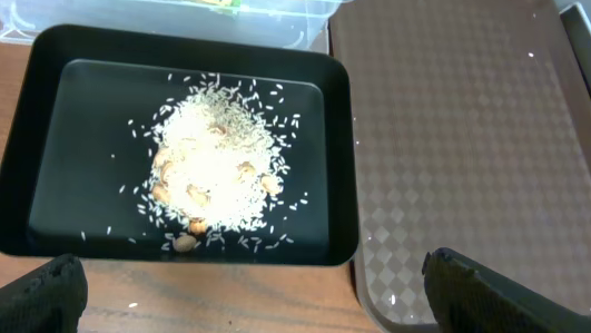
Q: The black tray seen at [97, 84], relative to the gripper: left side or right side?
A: Left
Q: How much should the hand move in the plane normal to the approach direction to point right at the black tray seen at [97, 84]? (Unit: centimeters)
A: Left by 14.1 cm, then down by 2.4 cm
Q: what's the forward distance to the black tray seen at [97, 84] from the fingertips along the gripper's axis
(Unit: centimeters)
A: 24.6 cm
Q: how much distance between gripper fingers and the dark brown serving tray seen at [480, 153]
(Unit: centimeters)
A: 36.3 cm
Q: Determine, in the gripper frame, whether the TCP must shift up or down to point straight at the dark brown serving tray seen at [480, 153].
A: Down
